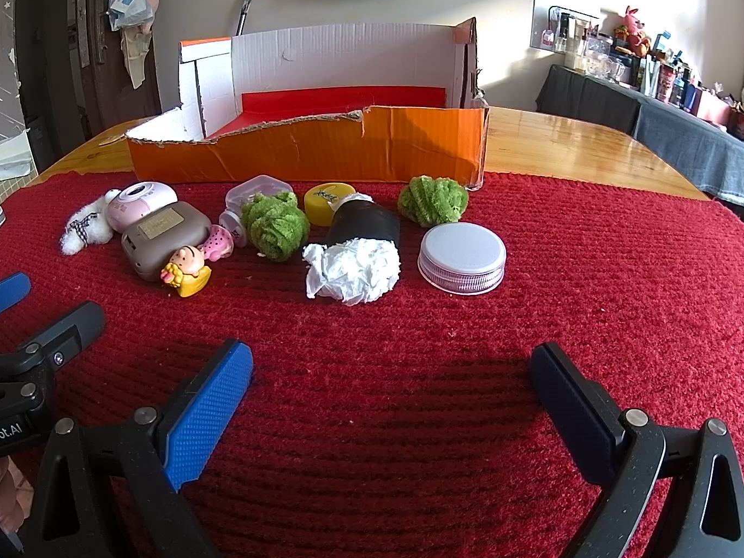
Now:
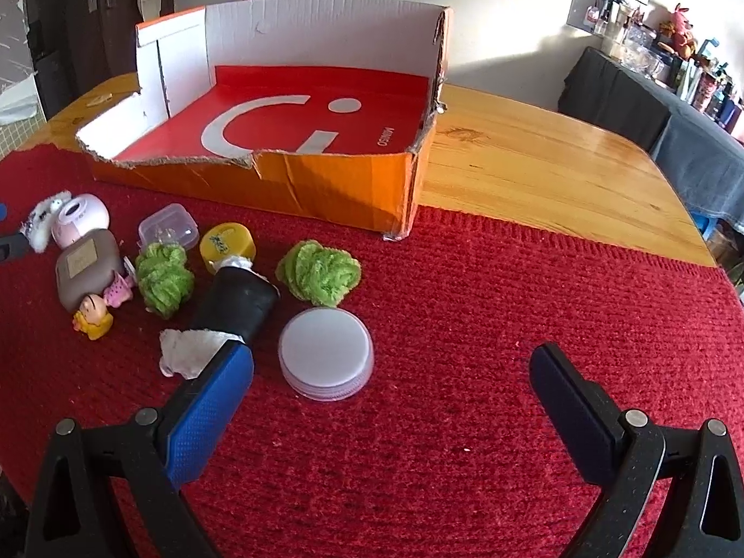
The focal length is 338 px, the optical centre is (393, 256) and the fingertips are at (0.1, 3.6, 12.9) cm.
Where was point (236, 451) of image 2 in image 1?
[410, 355]
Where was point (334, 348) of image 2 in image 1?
[475, 244]
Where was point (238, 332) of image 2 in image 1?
[389, 239]
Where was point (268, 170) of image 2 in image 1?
[372, 125]
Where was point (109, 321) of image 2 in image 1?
[207, 274]
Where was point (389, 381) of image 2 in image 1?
[521, 273]
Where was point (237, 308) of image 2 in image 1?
[378, 224]
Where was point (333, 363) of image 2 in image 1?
[480, 254]
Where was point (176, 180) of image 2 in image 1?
[259, 157]
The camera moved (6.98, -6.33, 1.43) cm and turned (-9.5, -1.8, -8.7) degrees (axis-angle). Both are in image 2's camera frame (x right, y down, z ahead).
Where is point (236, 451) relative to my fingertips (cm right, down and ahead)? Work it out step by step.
In image 1: (410, 355)
Lens distortion: too large to triangulate
Depth ≈ 11.0 cm
Right of the camera ≈ -6.4 cm
Down from the camera ≈ 8.0 cm
Offset = (right, down, depth) − fingertips = (-6.4, 8.0, 11.0) − (0.1, 3.6, 12.9) = (-6.5, 4.4, -1.9) cm
Between the fingers? no
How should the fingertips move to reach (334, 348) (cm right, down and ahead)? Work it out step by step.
In image 1: (475, 244)
Lens distortion: small
Corrected for the turn = (475, 244) rotated by (9.5, 1.8, 8.7) degrees = (493, 201)
Disparity in x = 493 − 334 = 159 px
Pixels from centre = 493 − 393 = 100 px
Depth = (focal length × move right − pixels from centre × move ahead) / disparity = (338 × 6.98 − 100 × 1.43) / 159 = (2359.24 − 143) / 159 = 2216.24 / 159 = 13.9 cm
Right of the camera ≈ -2.5 cm
Down from the camera ≈ 4.0 cm
Offset = (right, down, depth) − fingertips = (-2.5, 4.0, 13.9) − (0.1, 3.6, 12.9) = (-2.6, 0.4, 1.0) cm
Between the fingers? maybe
